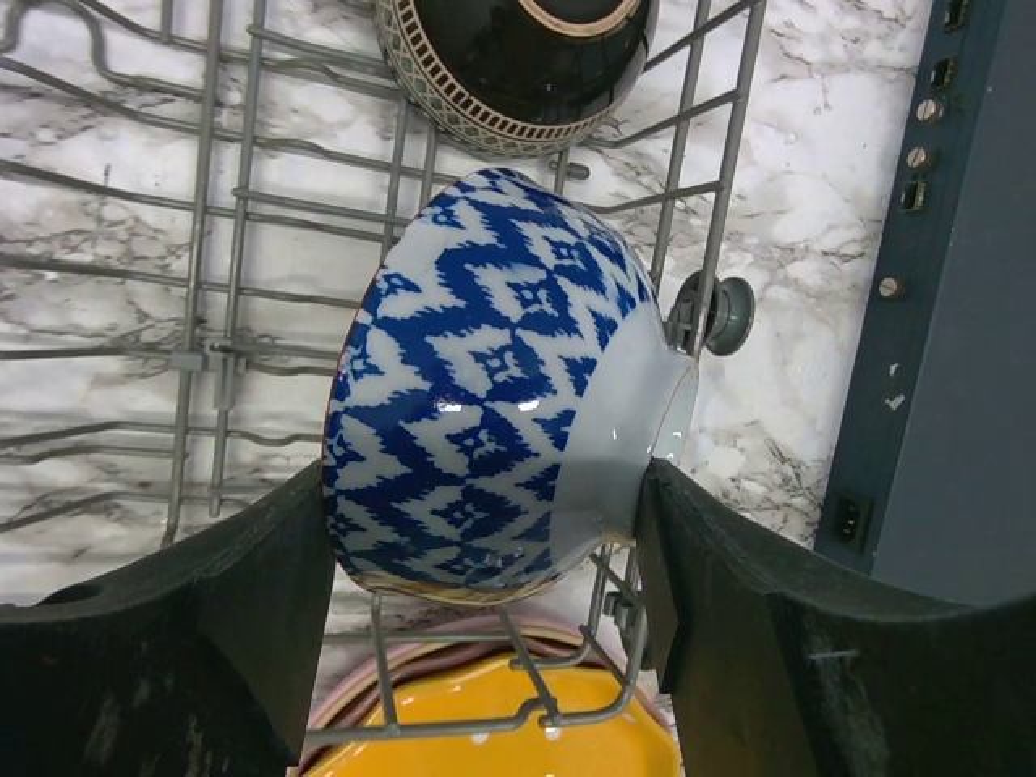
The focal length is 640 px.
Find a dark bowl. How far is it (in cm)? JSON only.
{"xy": [520, 76], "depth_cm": 22.0}
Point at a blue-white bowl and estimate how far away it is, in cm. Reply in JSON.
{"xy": [509, 389], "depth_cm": 11.8}
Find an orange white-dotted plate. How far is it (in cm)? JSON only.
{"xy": [627, 745], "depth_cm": 30.6}
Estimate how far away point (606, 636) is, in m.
0.347
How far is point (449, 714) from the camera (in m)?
0.275
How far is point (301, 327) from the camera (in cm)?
26.5
